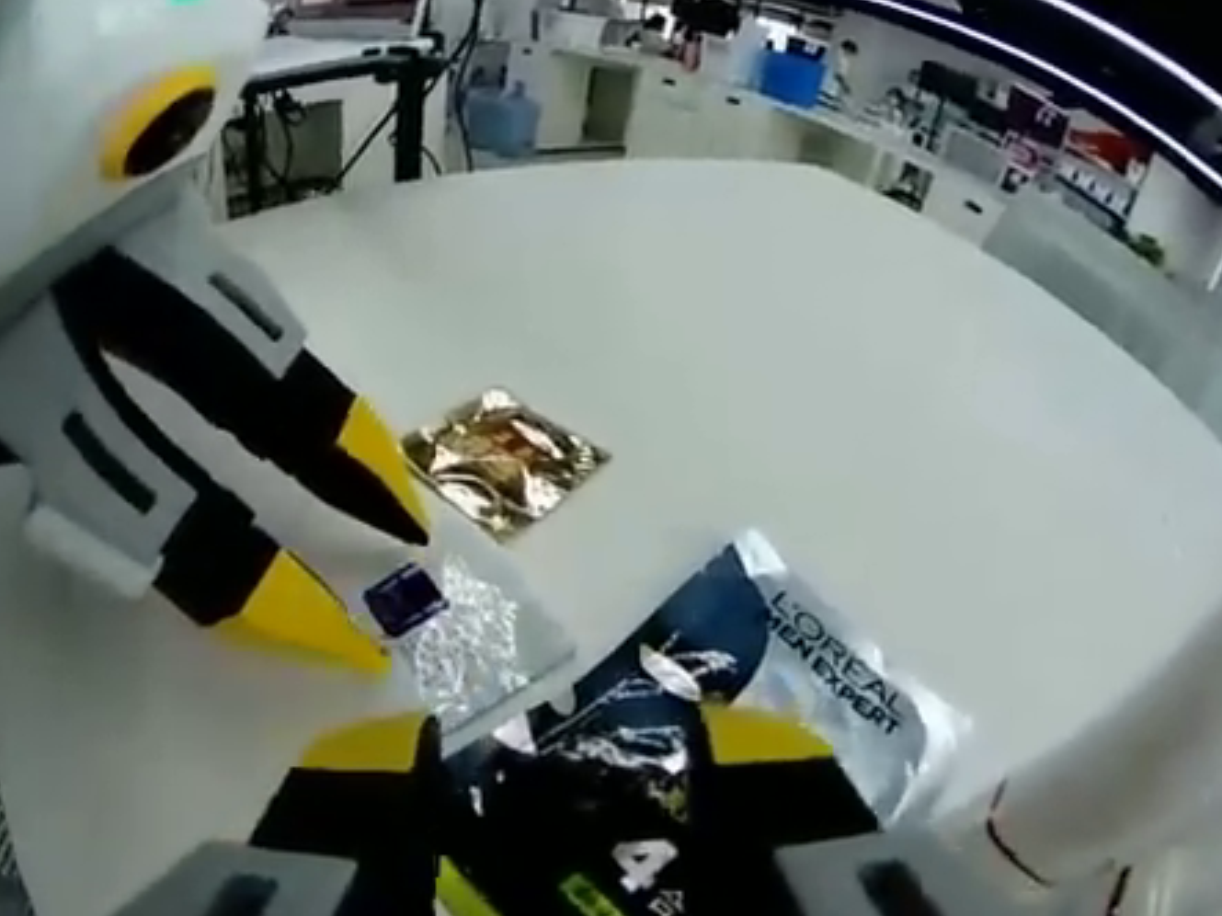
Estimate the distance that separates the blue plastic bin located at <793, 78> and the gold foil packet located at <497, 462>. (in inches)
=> 109.5
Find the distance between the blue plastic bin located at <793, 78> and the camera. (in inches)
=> 82.9
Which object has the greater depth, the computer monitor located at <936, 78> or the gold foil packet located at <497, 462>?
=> computer monitor
